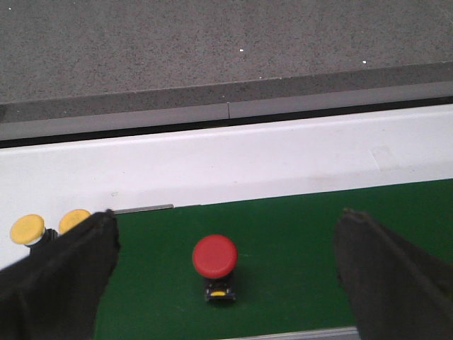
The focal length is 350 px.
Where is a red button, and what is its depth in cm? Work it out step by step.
Pixel: (214, 256)
Endpoints: (192, 256), (237, 256)
Span in pixels = 237 - 192 = 45 px
Real span ≈ 4.0 cm
Distance from the camera = focal length * real span / span in pixels = 350 * 4.0 / 45 = 31.1 cm
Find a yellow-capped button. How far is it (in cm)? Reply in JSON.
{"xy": [27, 229], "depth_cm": 40.4}
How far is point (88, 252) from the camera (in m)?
0.09
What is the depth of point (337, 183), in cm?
49.5
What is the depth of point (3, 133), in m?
0.58
